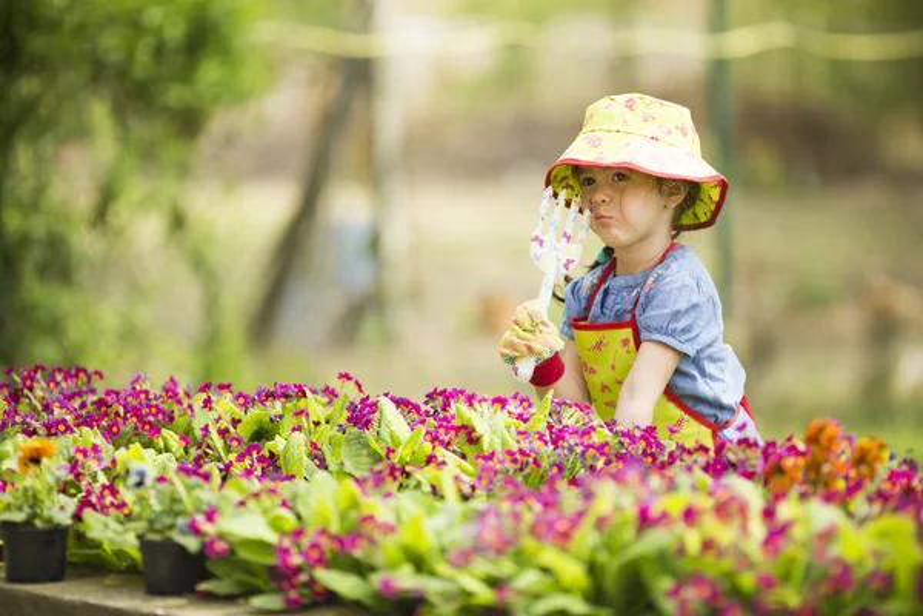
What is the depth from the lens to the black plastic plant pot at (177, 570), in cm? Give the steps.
Edge pixels: (142, 571), (207, 571)
Real size parallel to the image plane ≈ 13.1 cm
Apparent size = 207 - 142 = 65 px
Focal length ≈ 2670 px
Distance from the camera = focal length · real size / apparent size = 2670 · 13.1 / 65 = 538.1 cm
